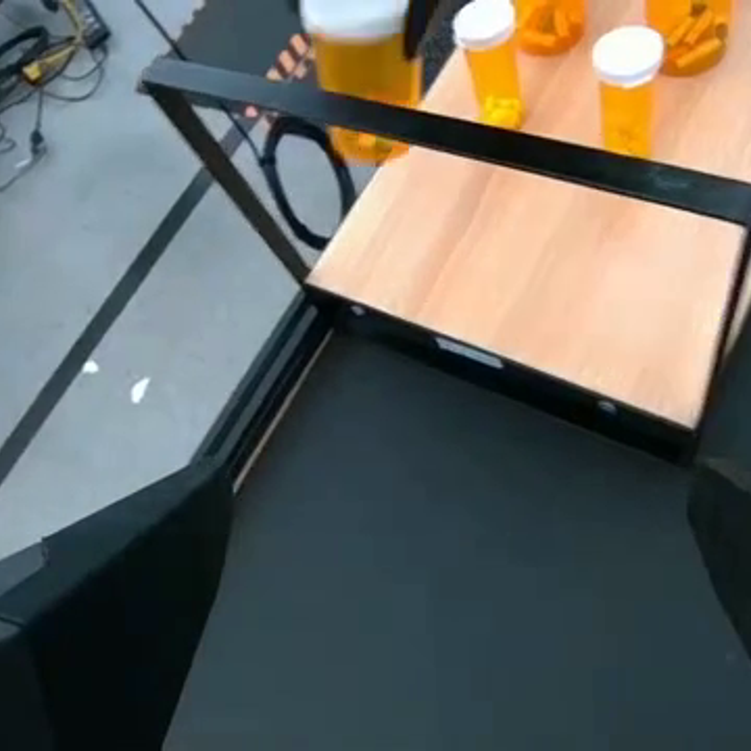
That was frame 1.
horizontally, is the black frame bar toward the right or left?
Left
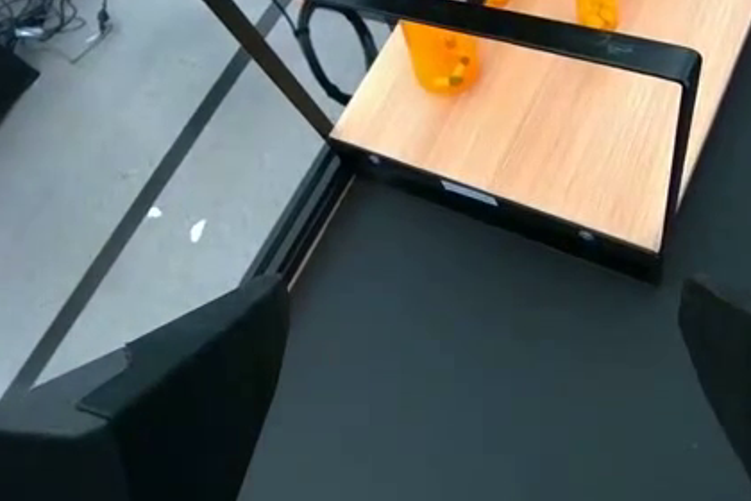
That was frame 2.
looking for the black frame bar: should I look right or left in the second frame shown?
Right
